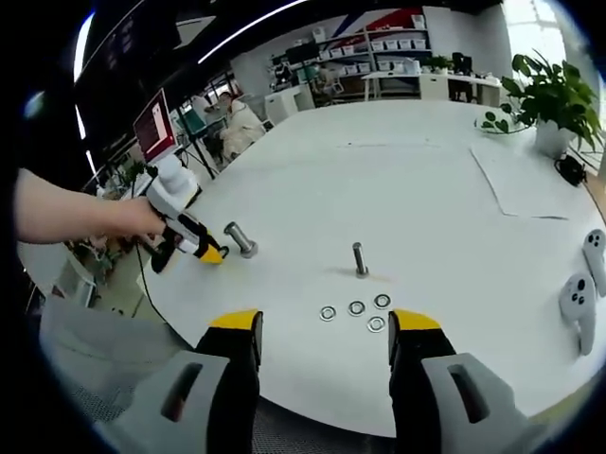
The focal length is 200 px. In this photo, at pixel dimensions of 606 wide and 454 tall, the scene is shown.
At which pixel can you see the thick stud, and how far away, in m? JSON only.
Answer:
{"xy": [240, 240], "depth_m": 0.309}

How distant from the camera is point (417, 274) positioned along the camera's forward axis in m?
0.224

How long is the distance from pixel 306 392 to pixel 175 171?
0.314 m

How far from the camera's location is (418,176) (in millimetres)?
356

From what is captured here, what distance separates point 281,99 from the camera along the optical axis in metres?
3.094

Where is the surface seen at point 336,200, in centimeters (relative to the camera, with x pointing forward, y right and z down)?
(36.9, 3.5, -4.6)

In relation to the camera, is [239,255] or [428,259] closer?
[428,259]

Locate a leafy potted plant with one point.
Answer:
(549,98)

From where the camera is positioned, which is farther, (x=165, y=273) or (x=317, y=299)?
(x=165, y=273)

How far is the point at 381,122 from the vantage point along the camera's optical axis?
61.9 cm

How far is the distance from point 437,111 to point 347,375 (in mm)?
917

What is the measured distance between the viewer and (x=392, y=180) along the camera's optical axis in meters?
0.368

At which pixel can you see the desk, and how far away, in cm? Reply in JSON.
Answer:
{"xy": [427, 189], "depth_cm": 32.3}

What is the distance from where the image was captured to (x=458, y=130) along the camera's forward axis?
0.462 m

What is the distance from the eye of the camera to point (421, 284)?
0.214 m

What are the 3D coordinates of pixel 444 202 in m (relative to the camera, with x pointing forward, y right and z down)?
(0.290, 0.215, -0.039)

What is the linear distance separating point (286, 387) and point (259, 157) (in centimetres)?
68.2

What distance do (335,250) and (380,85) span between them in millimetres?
5444

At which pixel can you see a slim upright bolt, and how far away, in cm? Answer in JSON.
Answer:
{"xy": [360, 259], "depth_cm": 22.4}

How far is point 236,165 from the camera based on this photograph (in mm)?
696

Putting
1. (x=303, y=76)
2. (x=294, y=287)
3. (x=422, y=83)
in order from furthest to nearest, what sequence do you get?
(x=303, y=76) > (x=422, y=83) > (x=294, y=287)
